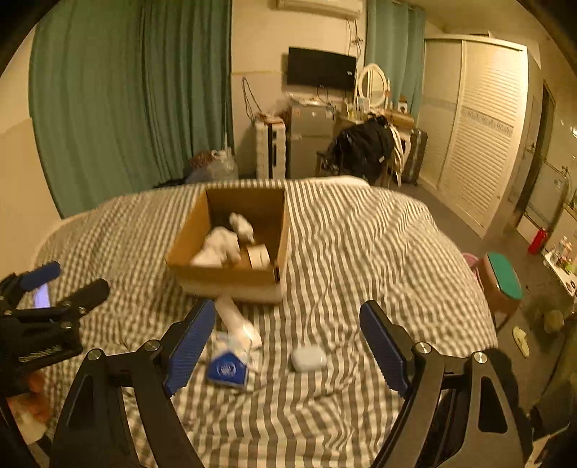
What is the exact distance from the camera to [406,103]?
6.674 feet

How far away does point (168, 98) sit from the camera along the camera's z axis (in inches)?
66.10

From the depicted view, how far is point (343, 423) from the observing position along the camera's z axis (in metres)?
0.192

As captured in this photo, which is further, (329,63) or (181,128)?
(181,128)

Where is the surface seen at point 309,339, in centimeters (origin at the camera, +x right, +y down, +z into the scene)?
(3.4, 15.9, 33.5)

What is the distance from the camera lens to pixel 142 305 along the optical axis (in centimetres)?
35.6

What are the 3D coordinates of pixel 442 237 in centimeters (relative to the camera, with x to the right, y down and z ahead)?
(43.9, -1.1, 52.3)

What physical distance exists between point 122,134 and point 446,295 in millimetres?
2132

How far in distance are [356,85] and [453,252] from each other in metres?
2.215

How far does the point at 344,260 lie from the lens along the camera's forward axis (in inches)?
18.25

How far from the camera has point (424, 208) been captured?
0.653 meters

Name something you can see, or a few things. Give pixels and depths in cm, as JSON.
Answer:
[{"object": "white earbud case", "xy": [308, 358], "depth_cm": 28.3}, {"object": "white tube", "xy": [234, 317], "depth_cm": 32.6}]

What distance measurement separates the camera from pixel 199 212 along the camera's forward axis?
44.1cm

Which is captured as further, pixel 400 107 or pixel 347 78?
pixel 400 107

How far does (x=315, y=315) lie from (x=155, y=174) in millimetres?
2365

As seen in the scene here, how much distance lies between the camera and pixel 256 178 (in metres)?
2.105

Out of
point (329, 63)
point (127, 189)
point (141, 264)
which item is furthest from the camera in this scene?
point (329, 63)

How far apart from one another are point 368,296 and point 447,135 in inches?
98.51
